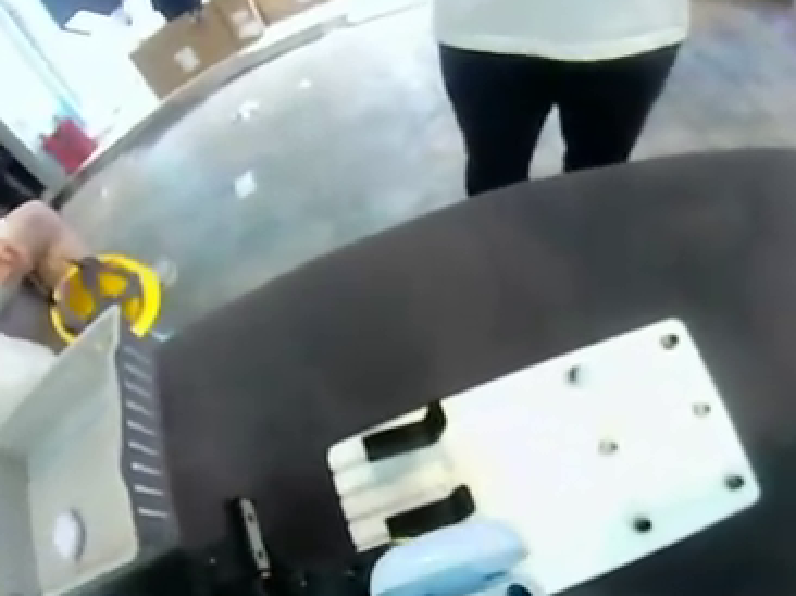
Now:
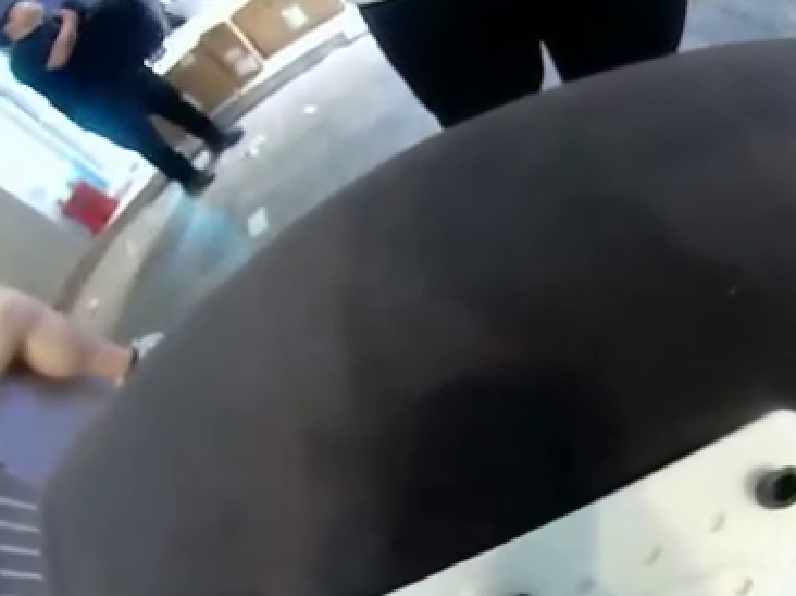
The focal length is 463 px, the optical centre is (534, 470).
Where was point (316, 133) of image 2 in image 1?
[310, 109]
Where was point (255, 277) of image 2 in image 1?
[429, 233]
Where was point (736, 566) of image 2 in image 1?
[661, 370]
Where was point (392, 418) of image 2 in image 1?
[527, 311]
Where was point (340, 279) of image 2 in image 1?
[492, 248]
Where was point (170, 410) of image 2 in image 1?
[361, 293]
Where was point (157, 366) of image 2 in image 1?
[340, 267]
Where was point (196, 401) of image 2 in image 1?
[389, 290]
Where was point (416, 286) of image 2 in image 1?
[534, 260]
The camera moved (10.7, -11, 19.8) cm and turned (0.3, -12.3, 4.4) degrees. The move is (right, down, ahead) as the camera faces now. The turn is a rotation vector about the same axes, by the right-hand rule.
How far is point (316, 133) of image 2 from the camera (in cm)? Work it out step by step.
Match in image 1: (310, 109)
Lens distortion: too large to triangulate
Depth: about 127.5 cm
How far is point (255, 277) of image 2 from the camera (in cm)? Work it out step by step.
Match in image 1: (429, 233)
Lens distortion: too large to triangulate
Depth: about 18.2 cm
